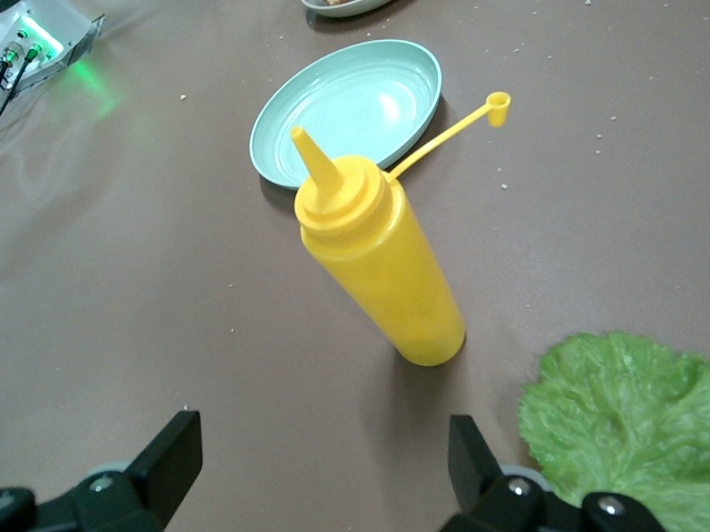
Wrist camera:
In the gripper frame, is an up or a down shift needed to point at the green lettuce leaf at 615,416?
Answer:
Down
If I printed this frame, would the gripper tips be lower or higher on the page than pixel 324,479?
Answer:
Higher
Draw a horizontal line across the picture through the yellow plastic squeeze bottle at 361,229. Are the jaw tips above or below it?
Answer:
Below
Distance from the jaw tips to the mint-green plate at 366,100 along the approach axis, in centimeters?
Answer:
29.7 centimeters
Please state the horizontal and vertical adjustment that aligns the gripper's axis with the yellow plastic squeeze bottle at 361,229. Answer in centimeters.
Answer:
Right 1.2 centimeters, up 7.4 centimeters
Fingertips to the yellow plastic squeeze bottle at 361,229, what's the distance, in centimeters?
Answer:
7.5 centimeters
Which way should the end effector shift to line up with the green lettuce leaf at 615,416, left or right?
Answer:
Right
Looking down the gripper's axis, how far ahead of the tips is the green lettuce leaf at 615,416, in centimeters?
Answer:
4.9 centimeters
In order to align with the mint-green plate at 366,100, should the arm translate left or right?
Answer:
Right
